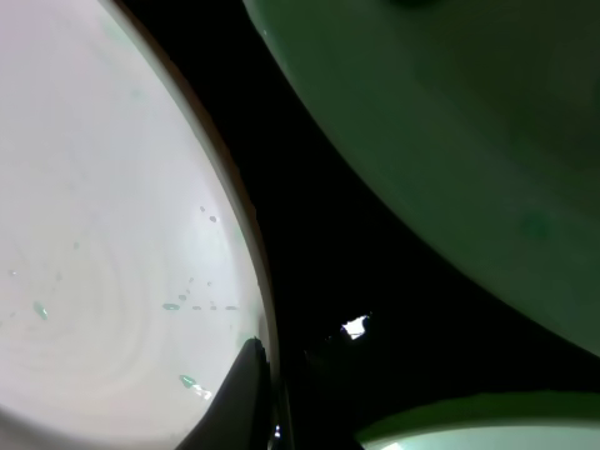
Please tell me the depth of the surface at <31, 21> as seen from the camera. Give it in mm. Use a full sentence.

Relative to the camera, the surface at <31, 21> sits at a depth of 75 millimetres.

How much distance separates the camera from the surface at <66, 365> (mm)? Use a full sentence.

The image puts the surface at <66, 365> at a depth of 120 millimetres.

What's the z-distance of the surface at <265, 360> from the camera (mm)? Tell me briefly.

The surface at <265, 360> is at a depth of 81 millimetres.

Is the surface at <334, 114> further away from the camera than the surface at <255, 298>?

No.

what depth is the surface at <386, 174> at
Give it in mm. Use a full sentence.

The distance between the lens and the surface at <386, 174> is 72 millimetres.

How far does the surface at <80, 163> lie from the point of view of this shot (mm)? Use a full sentence.

Looking through the camera, the surface at <80, 163> is about 89 millimetres away.

Distance, the surface at <66, 365> to the surface at <265, 360> (mm)? Use a full sentence.

The distance of the surface at <66, 365> from the surface at <265, 360> is about 78 millimetres.

